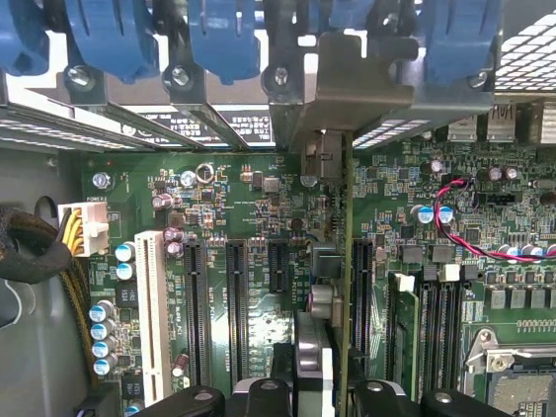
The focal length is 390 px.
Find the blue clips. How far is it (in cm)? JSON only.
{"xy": [223, 33], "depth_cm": 6.6}
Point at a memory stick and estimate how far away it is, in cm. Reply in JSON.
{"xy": [405, 327], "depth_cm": 18.5}
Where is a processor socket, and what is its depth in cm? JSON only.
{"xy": [534, 387], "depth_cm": 20.6}
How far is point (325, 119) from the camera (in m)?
0.10
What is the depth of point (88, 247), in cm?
16.9
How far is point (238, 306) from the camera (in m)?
0.20
